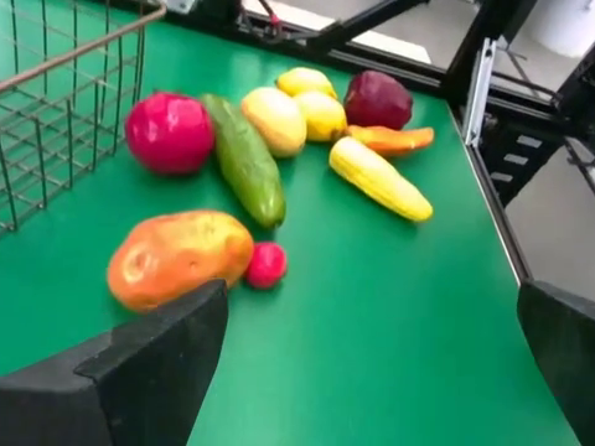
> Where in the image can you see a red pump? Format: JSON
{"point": null}
